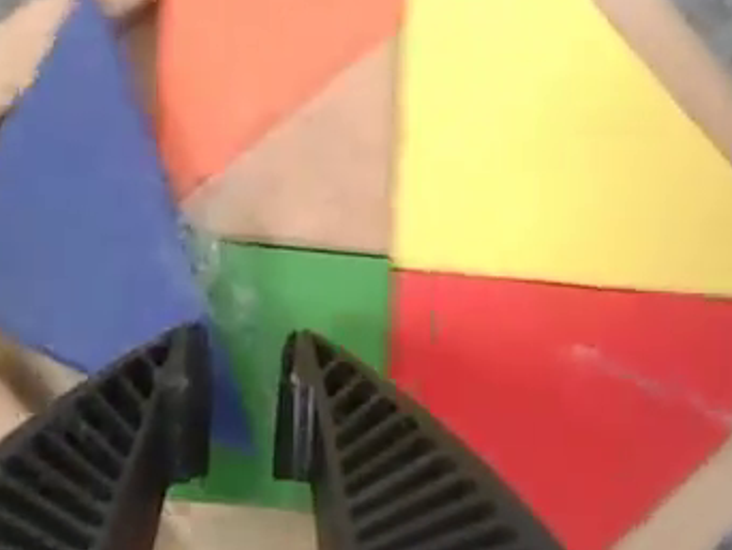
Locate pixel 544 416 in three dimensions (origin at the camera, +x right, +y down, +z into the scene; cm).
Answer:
(2.5, 2.0, 14.7)

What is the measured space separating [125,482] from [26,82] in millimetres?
66

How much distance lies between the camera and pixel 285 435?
122 mm

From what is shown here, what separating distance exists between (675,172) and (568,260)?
21 millimetres

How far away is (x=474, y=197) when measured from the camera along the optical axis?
14.5cm

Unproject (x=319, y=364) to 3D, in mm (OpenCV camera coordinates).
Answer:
(-6, 12, 127)

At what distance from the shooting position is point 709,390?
15.1 centimetres

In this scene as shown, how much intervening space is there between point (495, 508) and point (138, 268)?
0.198 feet

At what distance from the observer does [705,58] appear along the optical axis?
0.503 feet

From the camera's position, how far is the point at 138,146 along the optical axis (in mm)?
133

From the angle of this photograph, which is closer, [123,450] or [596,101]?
[123,450]

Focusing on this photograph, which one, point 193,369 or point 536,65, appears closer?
point 193,369

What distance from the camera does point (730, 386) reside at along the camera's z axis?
0.15 metres

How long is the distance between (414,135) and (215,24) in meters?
0.03

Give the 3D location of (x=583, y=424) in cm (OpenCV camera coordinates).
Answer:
(3.1, 2.1, 14.8)

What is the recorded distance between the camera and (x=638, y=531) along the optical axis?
148 millimetres

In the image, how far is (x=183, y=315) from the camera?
13.4 cm

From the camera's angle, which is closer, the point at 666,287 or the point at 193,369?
the point at 193,369

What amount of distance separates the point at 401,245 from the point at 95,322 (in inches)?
1.79

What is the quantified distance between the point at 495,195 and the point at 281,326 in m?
0.04

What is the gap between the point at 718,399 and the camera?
151mm
